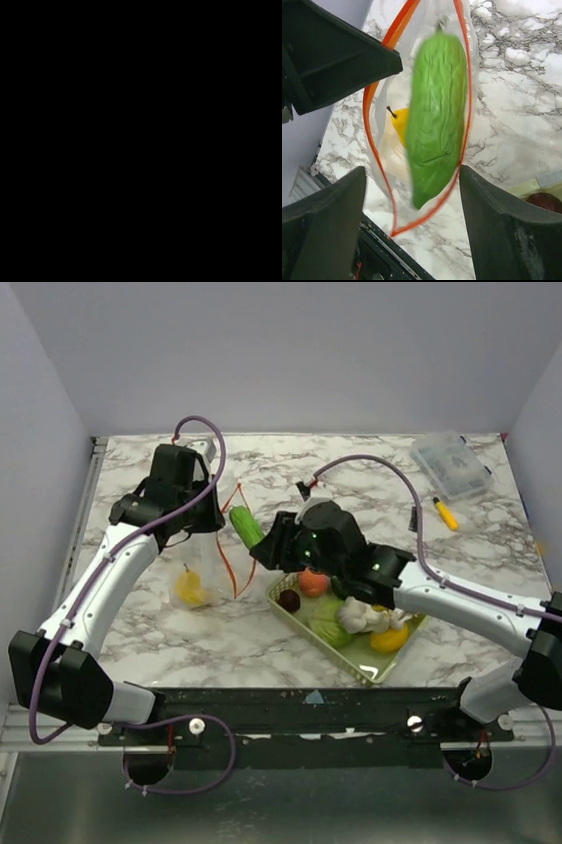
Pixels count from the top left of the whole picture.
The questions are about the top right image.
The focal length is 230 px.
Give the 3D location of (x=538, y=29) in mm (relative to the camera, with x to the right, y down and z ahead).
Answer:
(165, -156, 321)

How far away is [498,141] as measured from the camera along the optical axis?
333 mm

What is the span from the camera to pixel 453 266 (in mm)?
348

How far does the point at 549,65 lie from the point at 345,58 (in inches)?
10.84

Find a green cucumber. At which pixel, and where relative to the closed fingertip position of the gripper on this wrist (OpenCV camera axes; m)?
(435, 111), offset (0.015, -0.039, -0.001)

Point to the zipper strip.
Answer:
(367,108)

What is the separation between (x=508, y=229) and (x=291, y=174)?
0.677 metres

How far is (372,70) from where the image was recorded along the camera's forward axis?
6.77 inches

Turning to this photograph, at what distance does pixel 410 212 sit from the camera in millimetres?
405

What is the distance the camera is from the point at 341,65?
15.9 centimetres

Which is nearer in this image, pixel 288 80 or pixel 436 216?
pixel 288 80

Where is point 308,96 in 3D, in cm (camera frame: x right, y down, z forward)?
(-7.4, -2.8, 14.9)

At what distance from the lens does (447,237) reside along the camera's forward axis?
14.14 inches

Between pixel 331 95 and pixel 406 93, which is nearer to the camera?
pixel 331 95

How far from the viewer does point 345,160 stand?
1.718 feet

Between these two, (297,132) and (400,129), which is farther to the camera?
(297,132)

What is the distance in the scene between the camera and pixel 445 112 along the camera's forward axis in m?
0.149

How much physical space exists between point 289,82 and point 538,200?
0.865 ft

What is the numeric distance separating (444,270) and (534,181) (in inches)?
8.72
